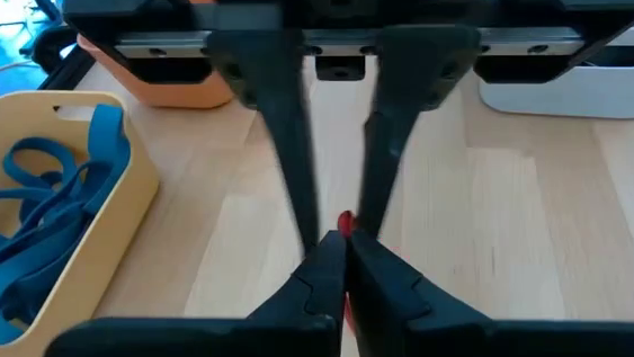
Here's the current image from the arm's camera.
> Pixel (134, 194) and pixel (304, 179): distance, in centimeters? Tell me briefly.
It comes to 20.5 centimeters.
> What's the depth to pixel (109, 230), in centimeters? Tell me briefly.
Depth: 25.1 centimeters.
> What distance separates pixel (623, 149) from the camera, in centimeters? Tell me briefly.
I'd say 26.5 centimeters.
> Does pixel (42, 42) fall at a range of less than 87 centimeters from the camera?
yes
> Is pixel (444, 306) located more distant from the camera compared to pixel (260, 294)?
no
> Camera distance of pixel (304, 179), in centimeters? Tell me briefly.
Estimated at 12.0 centimeters.
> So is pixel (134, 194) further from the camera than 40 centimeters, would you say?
no
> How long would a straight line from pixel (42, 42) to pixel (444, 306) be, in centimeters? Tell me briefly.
About 55.4 centimeters, straight-line.
